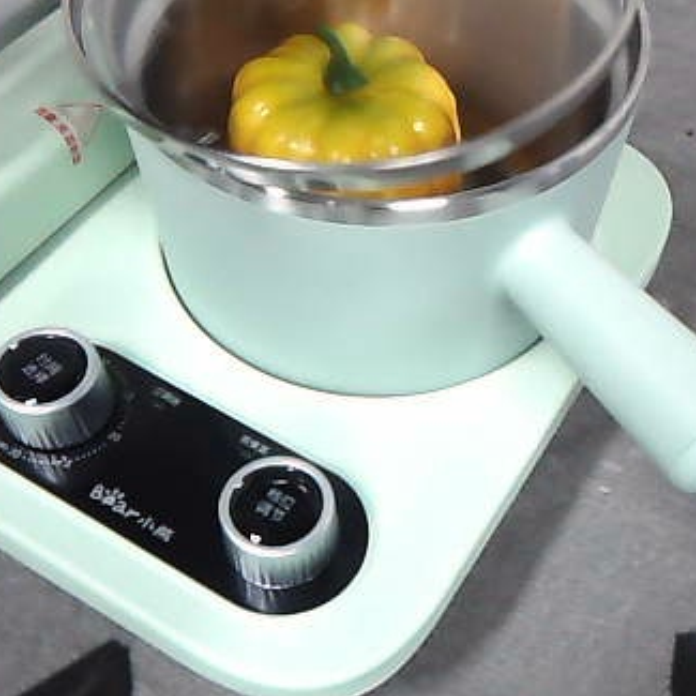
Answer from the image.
**Viewing this photo on a small screen that starts at the top and scrolls down, which of the steamer or the pumpkin comes into view first?
(A) the pumpkin
(B) the steamer**
A

**If the image is read out row by row starting from the top, is the steamer reached after the pumpkin?
(A) no
(B) yes**
B

